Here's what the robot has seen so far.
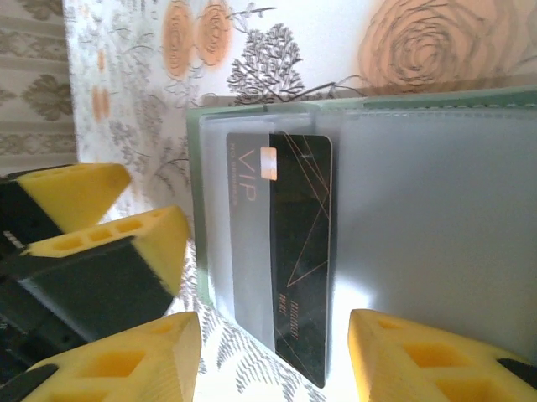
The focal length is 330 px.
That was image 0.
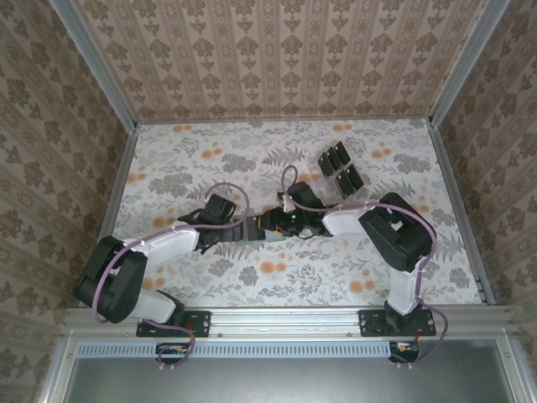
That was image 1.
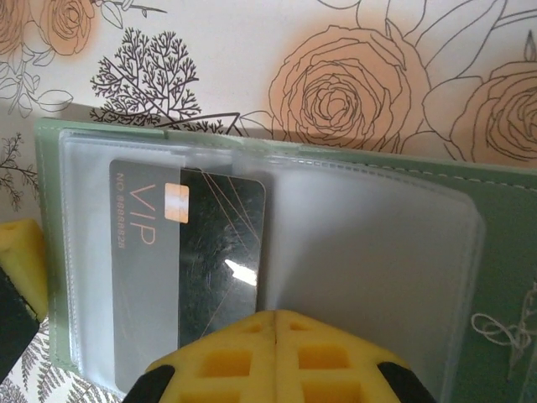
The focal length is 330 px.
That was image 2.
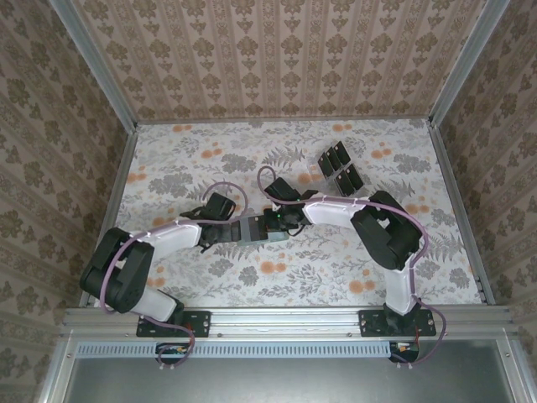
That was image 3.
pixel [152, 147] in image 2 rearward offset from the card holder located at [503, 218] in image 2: 3.1 cm.
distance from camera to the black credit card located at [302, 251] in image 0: 11.3 cm.
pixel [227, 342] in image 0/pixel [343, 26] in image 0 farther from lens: Pixel [227, 342] in image 0.
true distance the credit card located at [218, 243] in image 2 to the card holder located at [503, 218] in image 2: 7.2 cm.
